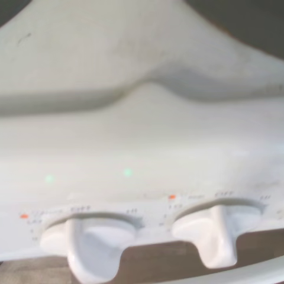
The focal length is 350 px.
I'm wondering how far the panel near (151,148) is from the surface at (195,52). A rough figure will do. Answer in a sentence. The actual distance between the surface at (195,52) and the panel near (151,148) is close to 5 centimetres.
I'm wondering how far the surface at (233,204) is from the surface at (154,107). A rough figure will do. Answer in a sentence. The actual distance between the surface at (154,107) and the surface at (233,204) is close to 7 centimetres.
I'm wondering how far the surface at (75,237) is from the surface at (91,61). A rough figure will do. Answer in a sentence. The actual distance between the surface at (91,61) and the surface at (75,237) is close to 8 centimetres.
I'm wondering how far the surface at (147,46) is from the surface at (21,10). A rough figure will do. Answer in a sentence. The actual distance between the surface at (21,10) and the surface at (147,46) is close to 5 centimetres.
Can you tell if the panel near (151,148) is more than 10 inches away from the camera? Nope
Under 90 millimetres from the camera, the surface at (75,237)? Nope
